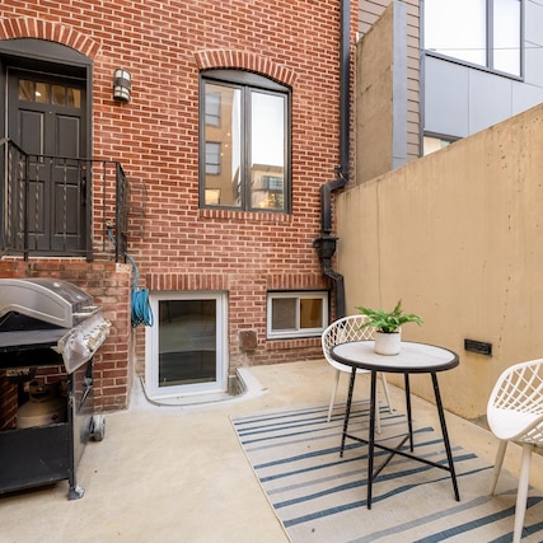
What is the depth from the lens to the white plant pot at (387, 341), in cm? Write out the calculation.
Edges: (374, 343), (401, 343)
True span across the line of sight ≈ 15.8 cm
Apparent span = 401 − 374 = 27 px
Focal length ≈ 350 px
Distance = focal length × true span / apparent span = 350 × 15.8 / 27 = 204.8 cm
